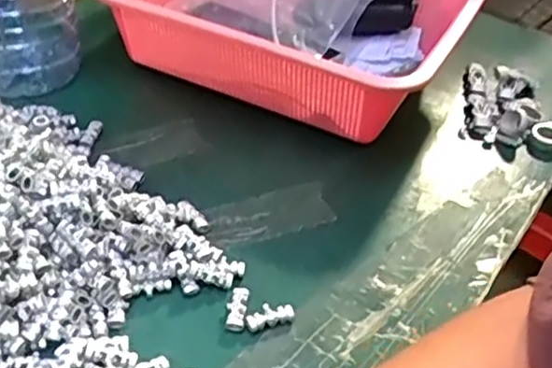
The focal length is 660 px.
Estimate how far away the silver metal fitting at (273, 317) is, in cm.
41.5
